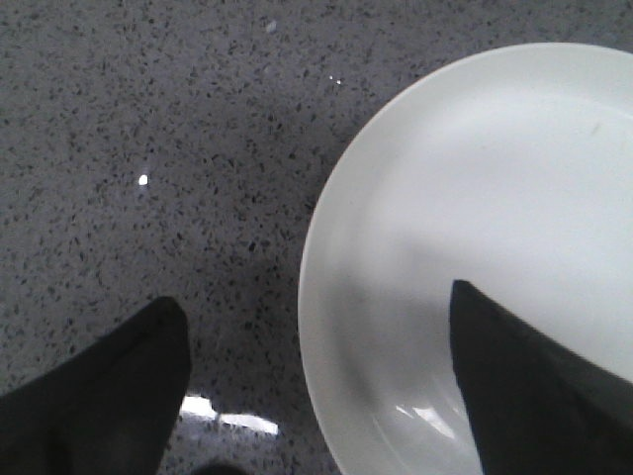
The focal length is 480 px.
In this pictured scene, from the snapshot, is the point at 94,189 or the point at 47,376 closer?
the point at 47,376

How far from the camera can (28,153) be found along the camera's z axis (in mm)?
186

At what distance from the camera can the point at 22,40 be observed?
19.5 centimetres

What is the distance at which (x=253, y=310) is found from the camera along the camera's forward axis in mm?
176

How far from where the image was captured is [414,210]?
7.07 inches

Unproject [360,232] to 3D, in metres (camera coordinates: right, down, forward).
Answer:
(0.016, 0.006, 0.175)

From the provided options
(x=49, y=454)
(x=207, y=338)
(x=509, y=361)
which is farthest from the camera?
(x=207, y=338)

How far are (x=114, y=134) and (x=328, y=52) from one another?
0.293 ft

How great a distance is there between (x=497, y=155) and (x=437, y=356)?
0.08 metres

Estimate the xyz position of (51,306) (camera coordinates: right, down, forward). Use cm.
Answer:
(-9.6, 3.3, 17.6)

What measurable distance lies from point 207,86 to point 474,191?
11.0cm

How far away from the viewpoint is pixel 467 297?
0.363 feet

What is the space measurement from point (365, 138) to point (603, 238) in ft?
0.31

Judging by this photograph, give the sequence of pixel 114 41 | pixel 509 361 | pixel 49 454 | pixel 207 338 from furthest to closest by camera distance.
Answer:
pixel 114 41 → pixel 207 338 → pixel 509 361 → pixel 49 454

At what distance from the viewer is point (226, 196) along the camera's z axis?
0.18 meters

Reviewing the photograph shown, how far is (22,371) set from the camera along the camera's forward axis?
0.17 meters

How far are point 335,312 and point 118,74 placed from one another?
125mm

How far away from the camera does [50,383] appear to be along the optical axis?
7.4 centimetres

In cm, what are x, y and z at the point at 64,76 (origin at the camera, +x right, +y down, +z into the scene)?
(-9.9, -5.4, 19.2)

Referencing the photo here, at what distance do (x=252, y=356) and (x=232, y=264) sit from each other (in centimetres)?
3.4

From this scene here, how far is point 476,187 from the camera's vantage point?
0.597 feet

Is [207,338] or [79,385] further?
[207,338]

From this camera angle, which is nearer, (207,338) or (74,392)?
(74,392)
